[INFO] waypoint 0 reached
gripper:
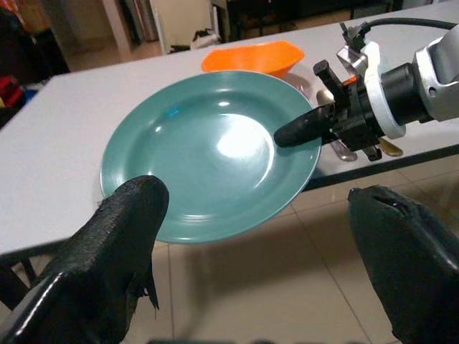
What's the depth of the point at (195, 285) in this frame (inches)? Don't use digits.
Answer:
Thirty-seven inches.
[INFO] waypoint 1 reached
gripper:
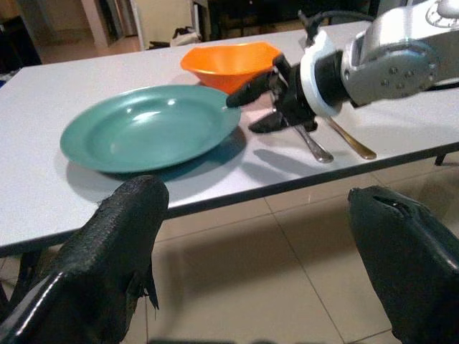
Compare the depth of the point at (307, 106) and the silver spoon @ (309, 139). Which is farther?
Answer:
The silver spoon @ (309, 139).
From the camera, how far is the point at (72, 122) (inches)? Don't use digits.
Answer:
Fifteen inches.
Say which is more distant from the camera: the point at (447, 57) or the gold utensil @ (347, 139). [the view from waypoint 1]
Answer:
The gold utensil @ (347, 139).
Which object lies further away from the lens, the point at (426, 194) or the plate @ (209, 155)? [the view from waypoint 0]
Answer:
The point at (426, 194).
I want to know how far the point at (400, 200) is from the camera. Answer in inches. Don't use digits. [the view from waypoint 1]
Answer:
Three inches.
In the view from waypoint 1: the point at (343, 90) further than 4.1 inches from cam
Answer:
Yes.
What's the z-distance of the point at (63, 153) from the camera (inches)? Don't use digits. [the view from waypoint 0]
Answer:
Seventeen inches.
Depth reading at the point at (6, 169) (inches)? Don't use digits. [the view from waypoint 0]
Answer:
Seventeen inches.
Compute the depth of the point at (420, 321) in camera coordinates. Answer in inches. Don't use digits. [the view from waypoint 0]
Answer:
Three inches.
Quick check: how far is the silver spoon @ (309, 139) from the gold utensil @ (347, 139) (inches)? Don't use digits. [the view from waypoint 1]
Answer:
Two inches.
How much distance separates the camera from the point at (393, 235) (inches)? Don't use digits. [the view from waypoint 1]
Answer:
Three inches.
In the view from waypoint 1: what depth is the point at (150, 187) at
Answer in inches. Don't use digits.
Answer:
Four inches.
